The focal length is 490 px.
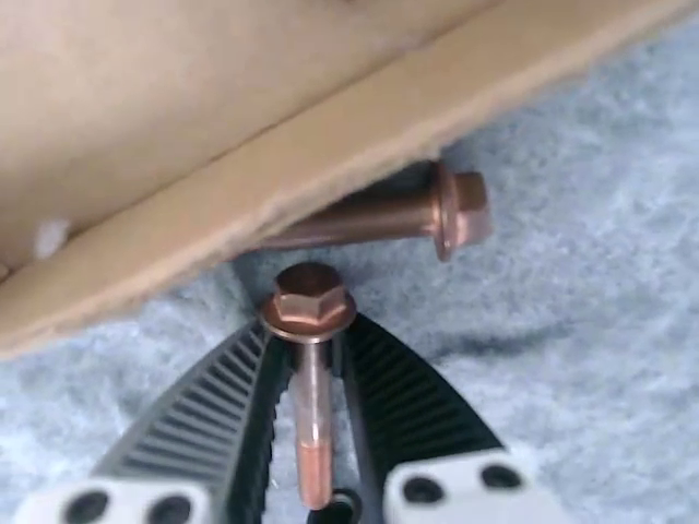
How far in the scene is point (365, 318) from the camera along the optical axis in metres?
0.113

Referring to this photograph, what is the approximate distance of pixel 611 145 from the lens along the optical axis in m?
0.097

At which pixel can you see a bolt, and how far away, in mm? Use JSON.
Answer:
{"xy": [311, 427], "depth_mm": 121}

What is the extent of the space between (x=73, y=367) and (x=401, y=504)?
0.292 feet

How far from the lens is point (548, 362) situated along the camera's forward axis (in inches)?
4.78

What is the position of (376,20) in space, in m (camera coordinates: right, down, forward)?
(0.005, -0.041, 0.082)

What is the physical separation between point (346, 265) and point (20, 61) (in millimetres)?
71

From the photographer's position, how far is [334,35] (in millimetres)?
83

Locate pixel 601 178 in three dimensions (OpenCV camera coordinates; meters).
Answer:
(0.051, -0.018, 0.101)

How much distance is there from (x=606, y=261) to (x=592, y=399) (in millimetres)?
40

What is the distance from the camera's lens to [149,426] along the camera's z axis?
0.084 meters

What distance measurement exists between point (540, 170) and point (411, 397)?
0.052m

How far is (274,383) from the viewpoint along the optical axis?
3.92 inches

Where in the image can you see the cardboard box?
[360, 124]

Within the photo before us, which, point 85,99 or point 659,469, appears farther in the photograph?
point 659,469

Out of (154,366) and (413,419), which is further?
(154,366)

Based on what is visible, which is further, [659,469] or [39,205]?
[659,469]

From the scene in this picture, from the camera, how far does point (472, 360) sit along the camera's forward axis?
0.121m

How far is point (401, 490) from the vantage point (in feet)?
0.233
